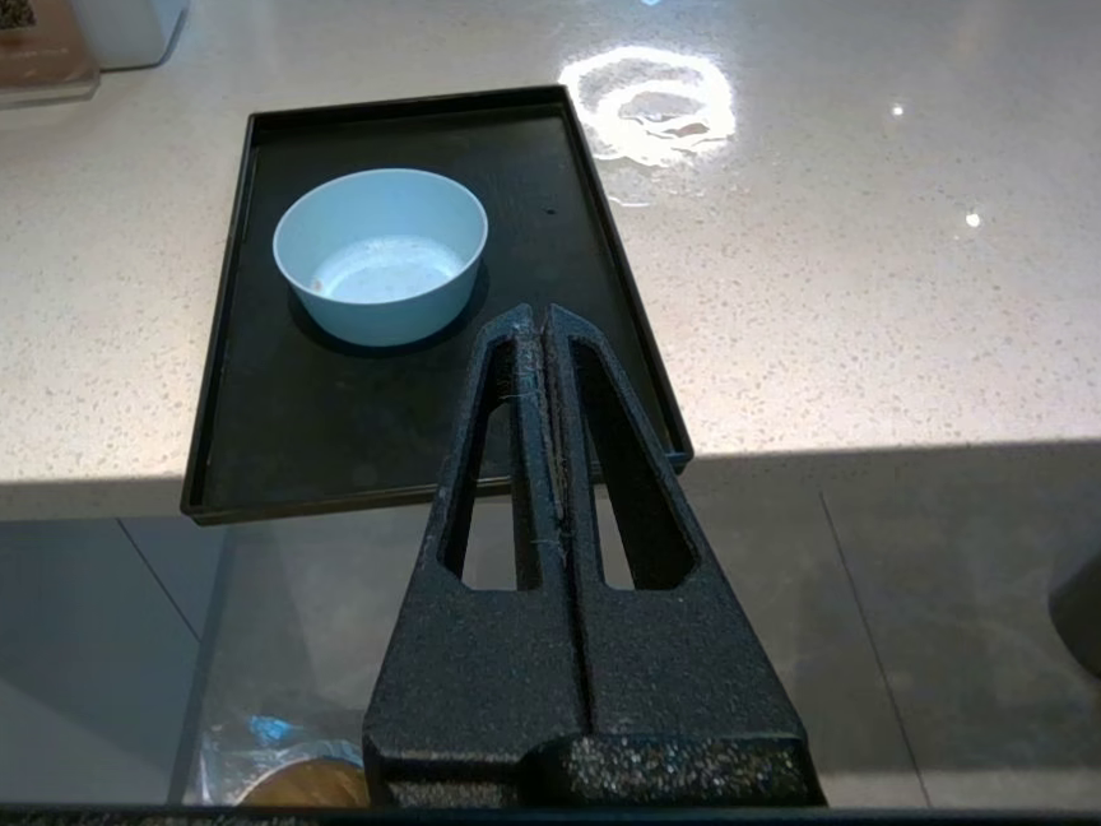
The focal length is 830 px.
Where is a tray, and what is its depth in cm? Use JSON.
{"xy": [328, 413], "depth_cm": 43.9}
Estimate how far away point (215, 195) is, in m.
0.592
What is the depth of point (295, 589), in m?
1.298
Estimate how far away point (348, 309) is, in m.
0.432
